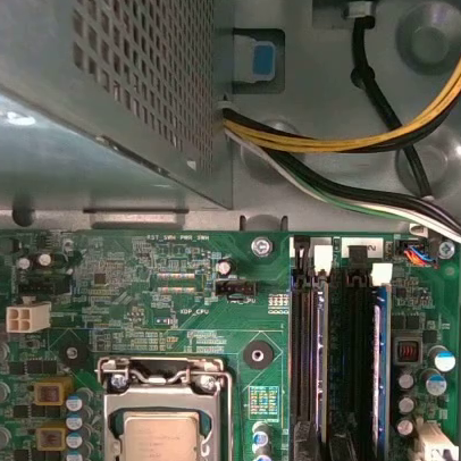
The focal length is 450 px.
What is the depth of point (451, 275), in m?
0.179
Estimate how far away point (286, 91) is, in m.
0.186
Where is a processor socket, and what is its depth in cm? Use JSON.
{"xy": [165, 436], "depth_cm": 17.6}
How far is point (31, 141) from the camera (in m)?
0.063
